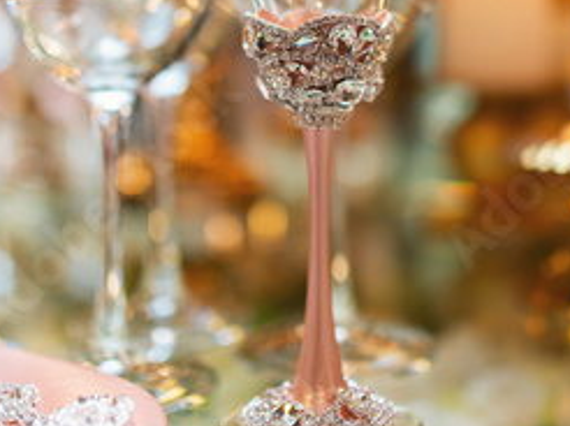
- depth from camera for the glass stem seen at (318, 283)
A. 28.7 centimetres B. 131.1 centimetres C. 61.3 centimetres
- C. 61.3 centimetres
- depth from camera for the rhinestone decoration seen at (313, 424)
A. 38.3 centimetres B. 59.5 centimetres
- B. 59.5 centimetres
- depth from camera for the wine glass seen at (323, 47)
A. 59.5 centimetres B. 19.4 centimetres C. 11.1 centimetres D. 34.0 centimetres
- A. 59.5 centimetres
